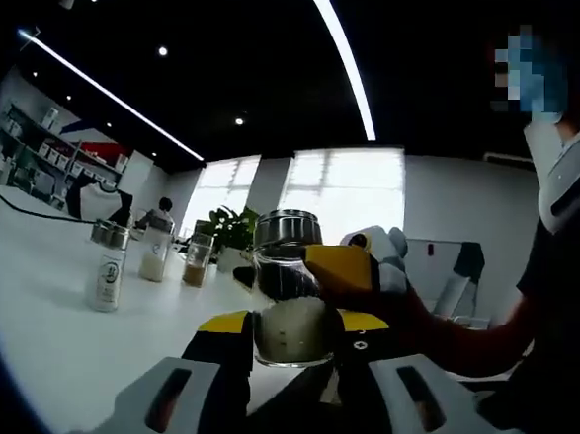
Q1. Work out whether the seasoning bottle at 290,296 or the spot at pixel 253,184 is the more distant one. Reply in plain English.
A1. Checking the seasoning bottle at 290,296 against the spot at pixel 253,184, the farther from the camera turns out to be the spot at pixel 253,184.

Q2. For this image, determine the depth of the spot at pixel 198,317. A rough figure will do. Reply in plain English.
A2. Along the camera's viewing axis, the spot at pixel 198,317 is 24 cm out.

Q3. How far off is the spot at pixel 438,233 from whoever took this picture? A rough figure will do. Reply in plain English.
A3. The spot at pixel 438,233 has a depth from the camera of 183 cm.

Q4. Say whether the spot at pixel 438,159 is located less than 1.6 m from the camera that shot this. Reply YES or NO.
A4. NO

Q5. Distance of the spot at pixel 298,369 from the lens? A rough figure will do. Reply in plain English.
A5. The range from the camera to the spot at pixel 298,369 is 16 cm.

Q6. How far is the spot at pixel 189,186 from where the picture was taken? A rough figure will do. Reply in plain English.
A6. Along the camera's viewing axis, the spot at pixel 189,186 is 434 cm out.

